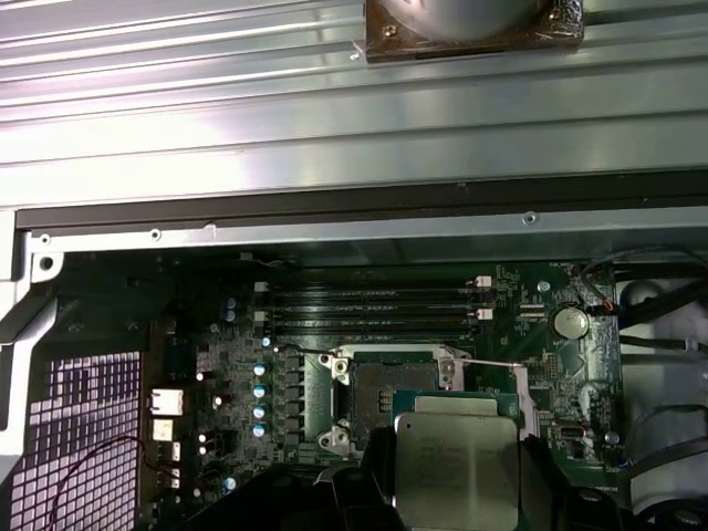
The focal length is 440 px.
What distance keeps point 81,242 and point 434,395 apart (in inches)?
5.87

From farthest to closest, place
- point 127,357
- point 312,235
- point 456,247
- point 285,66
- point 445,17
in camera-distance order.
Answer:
1. point 285,66
2. point 445,17
3. point 127,357
4. point 456,247
5. point 312,235

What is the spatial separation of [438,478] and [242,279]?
0.22 metres

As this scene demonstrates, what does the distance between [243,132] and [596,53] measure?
27.3 cm

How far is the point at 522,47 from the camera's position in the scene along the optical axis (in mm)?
319

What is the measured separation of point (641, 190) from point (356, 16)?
295 millimetres

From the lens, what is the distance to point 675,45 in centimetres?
30.3

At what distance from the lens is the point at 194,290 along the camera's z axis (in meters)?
0.32

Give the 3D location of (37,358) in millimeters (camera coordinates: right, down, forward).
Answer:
(-141, 38, 194)

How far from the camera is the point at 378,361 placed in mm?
296

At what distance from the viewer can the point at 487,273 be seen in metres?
0.29

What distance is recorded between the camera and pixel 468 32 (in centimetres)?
31.6

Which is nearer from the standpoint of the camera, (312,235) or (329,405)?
(312,235)

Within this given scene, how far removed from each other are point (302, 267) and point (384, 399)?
4.20 inches

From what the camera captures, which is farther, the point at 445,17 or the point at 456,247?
the point at 445,17

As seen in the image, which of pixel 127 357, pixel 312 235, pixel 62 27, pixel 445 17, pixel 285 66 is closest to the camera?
pixel 312 235

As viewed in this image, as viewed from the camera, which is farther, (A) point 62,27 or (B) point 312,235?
(A) point 62,27

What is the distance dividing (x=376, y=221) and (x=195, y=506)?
26.2 centimetres

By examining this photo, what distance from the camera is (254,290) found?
0.30 meters

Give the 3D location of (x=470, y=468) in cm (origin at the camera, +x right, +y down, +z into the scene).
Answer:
(3.7, 6.1, 13.7)

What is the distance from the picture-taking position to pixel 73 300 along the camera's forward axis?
0.659 ft

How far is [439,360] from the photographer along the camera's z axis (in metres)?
0.28

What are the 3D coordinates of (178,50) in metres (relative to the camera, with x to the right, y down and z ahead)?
(-0.151, -0.195, 0.379)
